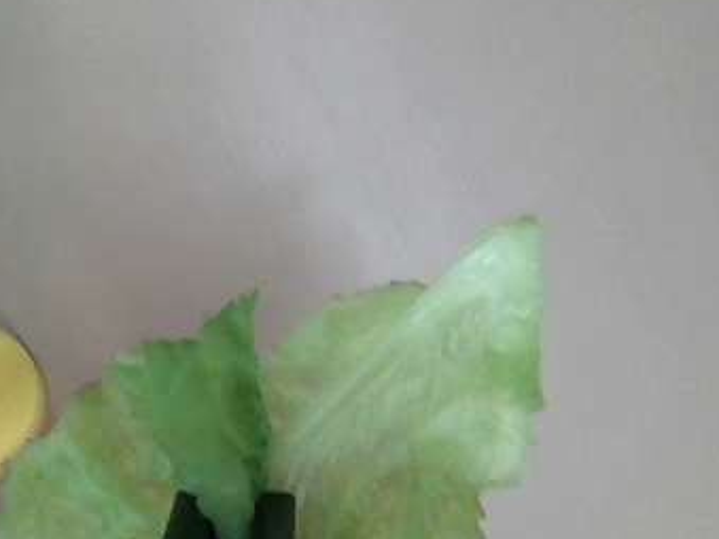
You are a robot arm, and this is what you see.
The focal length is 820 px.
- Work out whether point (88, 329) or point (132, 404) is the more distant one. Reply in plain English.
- Point (88, 329) is further away.
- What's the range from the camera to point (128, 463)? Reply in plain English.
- It's about 0.168 meters away.
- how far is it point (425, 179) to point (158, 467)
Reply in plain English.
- Just about 0.222 meters.
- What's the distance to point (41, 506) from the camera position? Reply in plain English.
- That's 0.172 meters.
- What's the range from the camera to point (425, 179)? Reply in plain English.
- The camera is 0.361 meters from point (425, 179).
